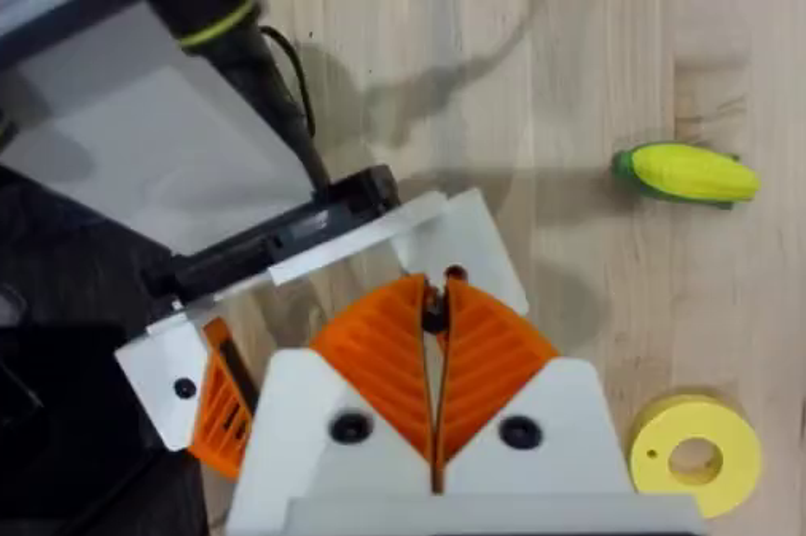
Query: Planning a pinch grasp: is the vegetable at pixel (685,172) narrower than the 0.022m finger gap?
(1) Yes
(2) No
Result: 2
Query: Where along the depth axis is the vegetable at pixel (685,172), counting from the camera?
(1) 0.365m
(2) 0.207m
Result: 1
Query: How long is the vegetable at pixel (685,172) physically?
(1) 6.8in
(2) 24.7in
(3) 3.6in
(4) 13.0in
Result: 3
